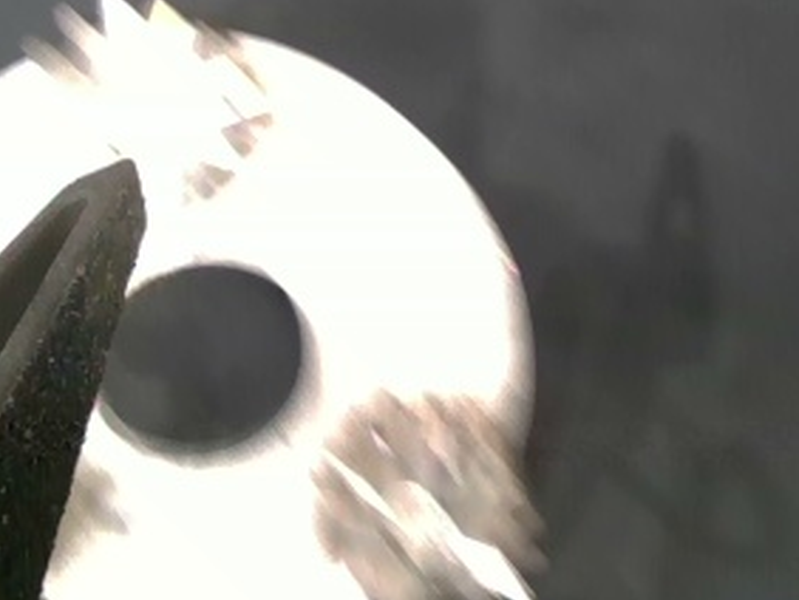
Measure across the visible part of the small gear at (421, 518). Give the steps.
True size: about 4.7 cm
Opposite edges: (330, 553), (520, 480)
Size in the image = sqrt((520 - 330)^2 + (553 - 480)^2) = 204 px
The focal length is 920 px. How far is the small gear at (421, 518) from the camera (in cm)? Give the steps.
Distance from the camera = focal length * true size / size in the image = 920 * 4.7 / 204 = 21.2 cm
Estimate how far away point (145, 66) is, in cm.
18.9
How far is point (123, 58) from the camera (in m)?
0.19
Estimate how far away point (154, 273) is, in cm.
20.0
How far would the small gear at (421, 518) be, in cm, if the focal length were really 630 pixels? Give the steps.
Distance from the camera = focal length * true size / size in the image = 630 * 4.7 / 204 = 14.5 cm
